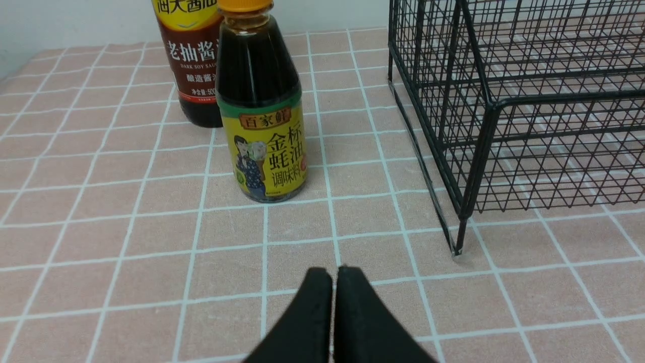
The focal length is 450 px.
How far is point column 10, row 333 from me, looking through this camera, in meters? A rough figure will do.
0.26 meters.
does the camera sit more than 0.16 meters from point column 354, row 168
Yes.
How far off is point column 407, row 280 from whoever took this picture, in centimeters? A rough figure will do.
28 centimeters.
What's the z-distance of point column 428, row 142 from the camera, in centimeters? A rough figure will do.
36 centimeters.
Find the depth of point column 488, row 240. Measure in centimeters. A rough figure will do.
30 centimeters.
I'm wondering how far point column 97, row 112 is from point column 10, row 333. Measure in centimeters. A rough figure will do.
24 centimeters.
